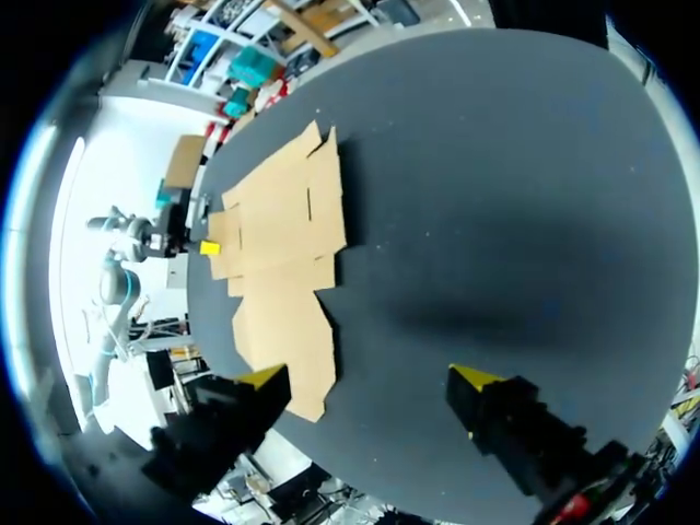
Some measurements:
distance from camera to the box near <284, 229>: 30.4 cm.
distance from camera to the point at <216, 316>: 47.4 cm.
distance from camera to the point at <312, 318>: 27.3 cm.
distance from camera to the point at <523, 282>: 15.1 cm.
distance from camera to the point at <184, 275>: 214.9 cm.
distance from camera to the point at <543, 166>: 13.5 cm.
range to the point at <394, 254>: 21.5 cm.
